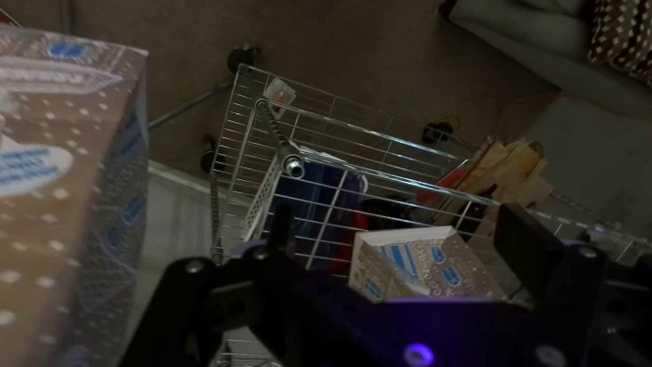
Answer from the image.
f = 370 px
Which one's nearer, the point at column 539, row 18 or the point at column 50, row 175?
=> The point at column 50, row 175
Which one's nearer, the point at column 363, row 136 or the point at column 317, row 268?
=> The point at column 317, row 268
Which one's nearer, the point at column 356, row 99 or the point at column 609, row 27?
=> The point at column 609, row 27
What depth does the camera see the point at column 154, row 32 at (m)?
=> Approximately 1.3 meters
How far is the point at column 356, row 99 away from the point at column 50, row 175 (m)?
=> Approximately 1.5 meters
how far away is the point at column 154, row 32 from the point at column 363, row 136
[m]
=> Approximately 0.9 meters
